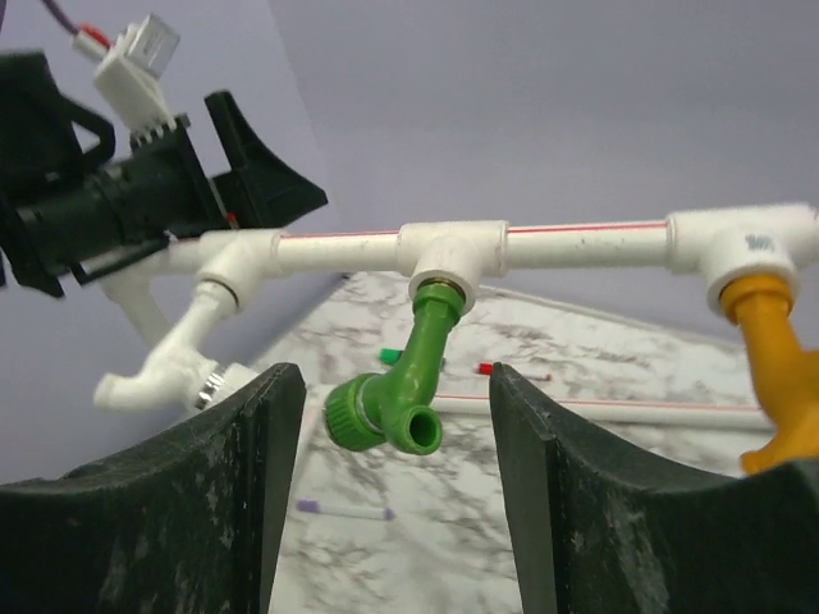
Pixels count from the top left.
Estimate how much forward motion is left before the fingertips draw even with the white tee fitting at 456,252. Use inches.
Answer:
4.7 inches
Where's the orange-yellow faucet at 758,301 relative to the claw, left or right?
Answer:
Right
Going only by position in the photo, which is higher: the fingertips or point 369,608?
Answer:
The fingertips
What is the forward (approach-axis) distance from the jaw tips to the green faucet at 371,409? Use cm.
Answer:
3.6 centimetres
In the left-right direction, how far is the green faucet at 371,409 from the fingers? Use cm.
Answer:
Left by 1.4 centimetres
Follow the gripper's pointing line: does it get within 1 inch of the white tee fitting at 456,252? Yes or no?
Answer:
No
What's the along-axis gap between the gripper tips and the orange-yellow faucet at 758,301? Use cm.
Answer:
6.0 centimetres
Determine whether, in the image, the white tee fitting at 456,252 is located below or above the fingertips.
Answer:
Above
